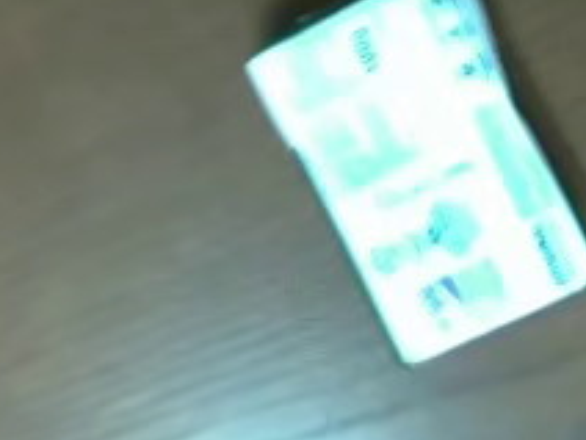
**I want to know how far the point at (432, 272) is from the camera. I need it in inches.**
about 8.5 in

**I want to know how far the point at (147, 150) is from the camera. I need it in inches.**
about 9.7 in

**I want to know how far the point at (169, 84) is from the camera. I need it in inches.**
about 9.6 in

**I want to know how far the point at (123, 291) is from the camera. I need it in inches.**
about 9.9 in

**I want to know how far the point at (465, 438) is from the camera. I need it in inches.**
about 9.8 in

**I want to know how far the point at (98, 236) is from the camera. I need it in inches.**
about 9.9 in

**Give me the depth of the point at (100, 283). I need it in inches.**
about 9.9 in

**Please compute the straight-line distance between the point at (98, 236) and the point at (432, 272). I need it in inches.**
about 3.7 in

